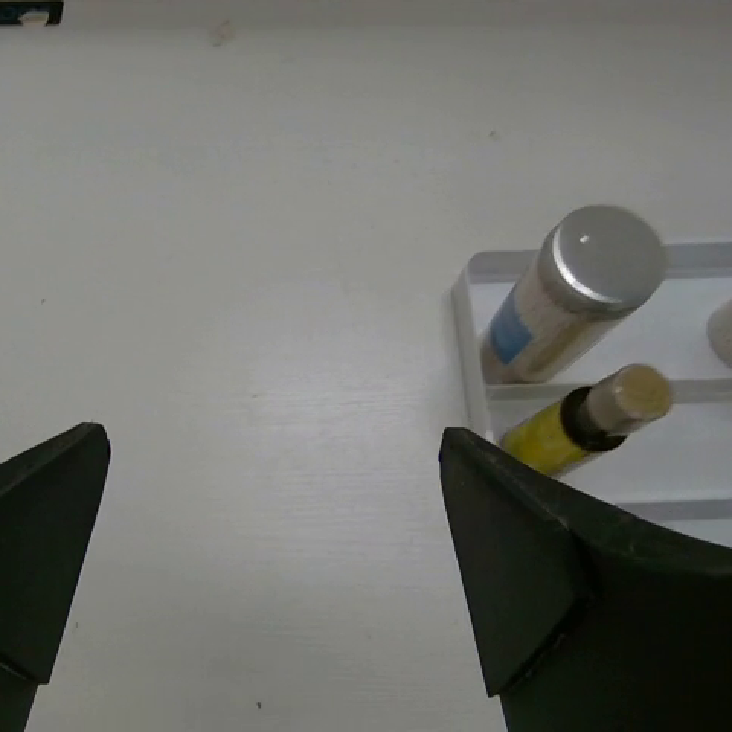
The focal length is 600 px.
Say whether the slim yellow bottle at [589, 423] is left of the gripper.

No

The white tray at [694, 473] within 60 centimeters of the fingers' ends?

Yes

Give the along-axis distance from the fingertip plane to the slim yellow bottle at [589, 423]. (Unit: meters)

Roughly 0.090 meters.

